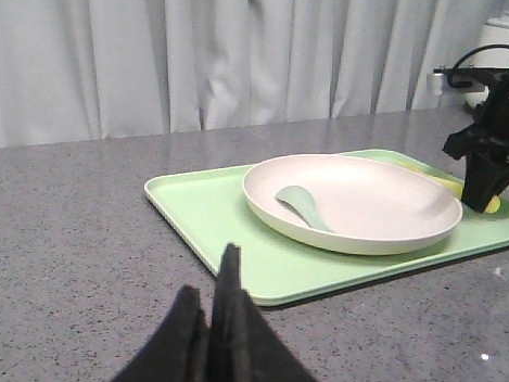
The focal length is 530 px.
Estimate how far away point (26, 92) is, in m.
0.725
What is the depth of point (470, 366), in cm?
36.8
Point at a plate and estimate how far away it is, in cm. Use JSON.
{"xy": [383, 207], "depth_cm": 58.6}
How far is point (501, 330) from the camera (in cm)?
40.5
